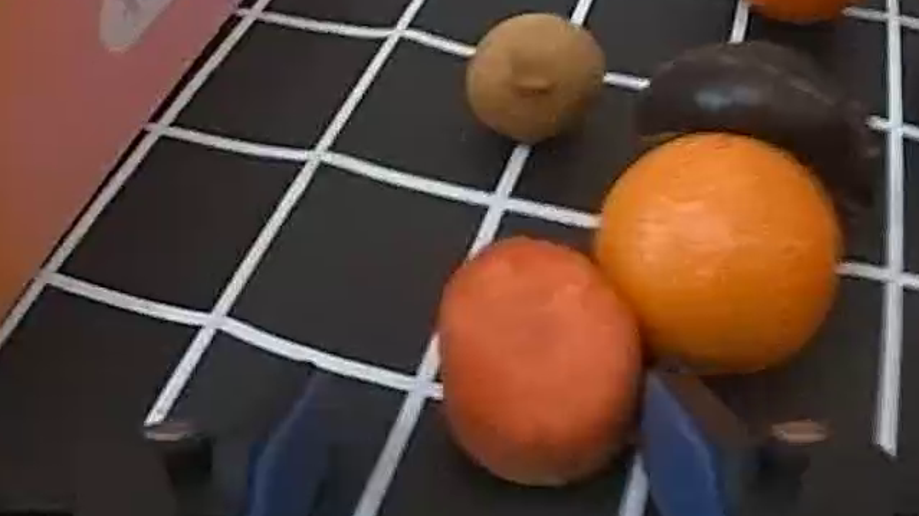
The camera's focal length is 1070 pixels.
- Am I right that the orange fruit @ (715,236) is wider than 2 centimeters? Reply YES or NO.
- YES.
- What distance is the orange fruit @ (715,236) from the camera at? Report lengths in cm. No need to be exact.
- Roughly 16 centimeters.
